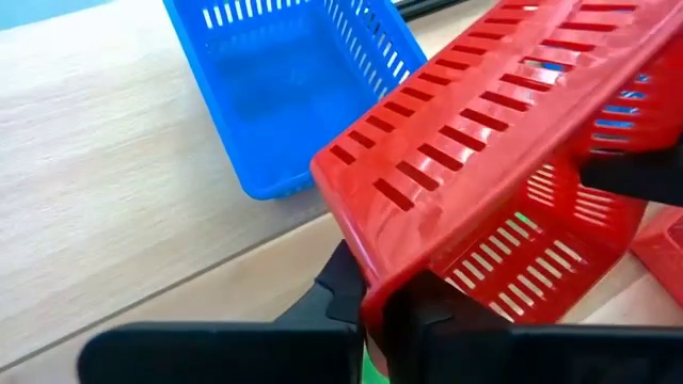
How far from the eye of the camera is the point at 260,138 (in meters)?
0.219

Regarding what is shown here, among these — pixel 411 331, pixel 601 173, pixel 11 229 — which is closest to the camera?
pixel 411 331

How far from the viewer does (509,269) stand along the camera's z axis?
0.168 metres

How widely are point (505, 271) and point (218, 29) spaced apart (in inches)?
9.16

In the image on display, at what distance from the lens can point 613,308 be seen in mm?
375

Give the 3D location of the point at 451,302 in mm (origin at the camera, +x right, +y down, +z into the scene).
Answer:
(20, 20, 65)

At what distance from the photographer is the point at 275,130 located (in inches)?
8.75

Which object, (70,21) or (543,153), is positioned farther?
(70,21)

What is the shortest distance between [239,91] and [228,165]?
5.3cm

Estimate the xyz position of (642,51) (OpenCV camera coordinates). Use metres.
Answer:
(0.068, -0.033, 0.078)

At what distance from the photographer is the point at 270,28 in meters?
0.245

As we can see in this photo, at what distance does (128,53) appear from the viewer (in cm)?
22.1

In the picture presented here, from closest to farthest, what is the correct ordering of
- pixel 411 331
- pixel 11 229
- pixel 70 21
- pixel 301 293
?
pixel 411 331 < pixel 11 229 < pixel 70 21 < pixel 301 293

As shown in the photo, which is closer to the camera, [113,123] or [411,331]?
[411,331]

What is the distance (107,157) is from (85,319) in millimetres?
90

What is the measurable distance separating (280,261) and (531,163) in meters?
0.295

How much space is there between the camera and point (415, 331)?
65mm

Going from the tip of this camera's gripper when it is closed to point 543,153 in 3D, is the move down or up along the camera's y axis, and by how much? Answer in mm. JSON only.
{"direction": "up", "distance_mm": 28}

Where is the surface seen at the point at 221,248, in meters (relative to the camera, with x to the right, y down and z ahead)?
(-0.070, 0.030, 0.197)

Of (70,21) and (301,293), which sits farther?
(301,293)

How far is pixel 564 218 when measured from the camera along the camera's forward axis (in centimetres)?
17.2

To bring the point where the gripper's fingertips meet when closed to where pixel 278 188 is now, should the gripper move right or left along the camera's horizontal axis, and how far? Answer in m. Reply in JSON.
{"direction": "left", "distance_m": 0.041}

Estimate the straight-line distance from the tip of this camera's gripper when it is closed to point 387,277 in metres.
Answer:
0.038

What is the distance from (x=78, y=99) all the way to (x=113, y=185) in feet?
0.199

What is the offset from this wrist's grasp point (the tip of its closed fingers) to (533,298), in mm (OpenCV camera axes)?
(78, 29, 51)

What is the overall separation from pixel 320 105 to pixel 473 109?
15.5 centimetres

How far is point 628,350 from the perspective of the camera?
0.117ft
